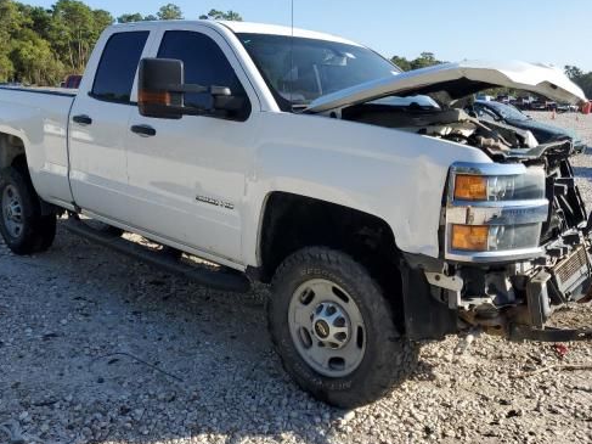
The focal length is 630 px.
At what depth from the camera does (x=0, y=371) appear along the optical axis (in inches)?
148

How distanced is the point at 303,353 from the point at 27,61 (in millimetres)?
67303

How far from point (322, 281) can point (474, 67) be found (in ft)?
4.40

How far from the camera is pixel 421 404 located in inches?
139

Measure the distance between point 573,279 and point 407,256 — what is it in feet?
3.75

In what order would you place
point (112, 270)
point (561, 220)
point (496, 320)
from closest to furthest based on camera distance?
point (496, 320), point (561, 220), point (112, 270)

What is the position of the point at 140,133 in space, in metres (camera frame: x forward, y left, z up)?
(4.36, 1.08, 0.62)

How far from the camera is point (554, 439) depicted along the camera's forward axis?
3.20 metres

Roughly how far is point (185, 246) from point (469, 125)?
6.59 feet

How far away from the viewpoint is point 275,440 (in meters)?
3.16

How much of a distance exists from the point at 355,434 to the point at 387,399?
411 millimetres

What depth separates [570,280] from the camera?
11.3ft

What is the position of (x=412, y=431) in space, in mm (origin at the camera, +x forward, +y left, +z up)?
(3265, -602, -1077)

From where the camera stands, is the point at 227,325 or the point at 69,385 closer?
the point at 69,385

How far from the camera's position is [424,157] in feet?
9.43

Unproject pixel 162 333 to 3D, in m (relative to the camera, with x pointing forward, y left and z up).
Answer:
(4.40, 0.93, -0.77)

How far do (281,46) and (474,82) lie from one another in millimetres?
1455

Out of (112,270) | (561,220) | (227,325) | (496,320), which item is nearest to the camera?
(496,320)

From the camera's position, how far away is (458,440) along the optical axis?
319 cm

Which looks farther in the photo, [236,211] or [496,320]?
[236,211]

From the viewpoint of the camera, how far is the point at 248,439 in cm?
316

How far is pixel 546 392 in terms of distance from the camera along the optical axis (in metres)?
3.68

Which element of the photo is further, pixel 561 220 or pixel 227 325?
pixel 227 325
